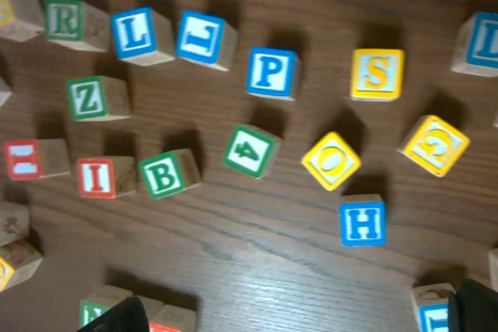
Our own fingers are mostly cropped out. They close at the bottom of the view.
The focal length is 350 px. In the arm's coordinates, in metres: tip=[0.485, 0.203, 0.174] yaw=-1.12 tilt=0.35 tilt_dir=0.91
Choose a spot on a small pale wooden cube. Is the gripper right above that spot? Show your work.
Small pale wooden cube: at (9, 265)
Where the gripper would land: (326, 207)
Gap right in the image ≈ -0.266 m
Gap up in the image ≈ -0.054 m
Image right, in the arm's axes = (cos(yaw), sin(yaw)) = (cos(-1.12), sin(-1.12)) = (0.436, -0.900)
Image up, in the arm's axes = (-sin(yaw), cos(yaw)) = (0.900, 0.436)
Move = gap right · image right + gap up · image up = -0.266 · (0.436, -0.900) + (-0.054) · (0.900, 0.436) = (-0.165, 0.216) m
Goal = tip + move = (0.485, 0.203) + (-0.165, 0.216) = (0.320, 0.419) m
Distance to move = √((-0.165)² + 0.216²) = 0.272 m
Lined up (within 0.02 m)? 0.272 ≥ 0.02, so no
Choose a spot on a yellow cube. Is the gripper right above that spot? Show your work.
Yellow cube: at (379, 63)
Where the gripper would land: (326, 207)
Gap right in the image ≈ 0.034 m
Gap up in the image ≈ 0.099 m
Image right, in the arm's axes = (cos(yaw), sin(yaw)) = (cos(-1.12), sin(-1.12)) = (0.436, -0.900)
Image up, in the arm's axes = (-sin(yaw), cos(yaw)) = (0.900, 0.436)
Move = gap right · image right + gap up · image up = 0.034 · (0.436, -0.900) + 0.099 · (0.900, 0.436) = (0.104, 0.013) m
Goal = tip + move = (0.485, 0.203) + (0.104, 0.013) = (0.589, 0.216) m
Distance to move = √(0.104² + 0.013²) = 0.105 m
Lined up (within 0.02 m)? 0.105 ≥ 0.02, so no
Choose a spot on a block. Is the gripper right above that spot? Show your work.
Block: at (331, 160)
Where the gripper would land: (326, 207)
Gap right in the image ≈ 0.005 m
Gap up in the image ≈ 0.038 m
Image right, in the arm's axes = (cos(yaw), sin(yaw)) = (cos(-1.12), sin(-1.12)) = (0.436, -0.900)
Image up, in the arm's axes = (-sin(yaw), cos(yaw)) = (0.900, 0.436)
Move = gap right · image right + gap up · image up = 0.005 · (0.436, -0.900) + 0.038 · (0.900, 0.436) = (0.036, 0.012) m
Goal = tip + move = (0.485, 0.203) + (0.036, 0.012) = (0.521, 0.215) m
Distance to move = √(0.036² + 0.012²) = 0.038 m
Lined up (within 0.02 m)? 0.038 ≥ 0.02, so no
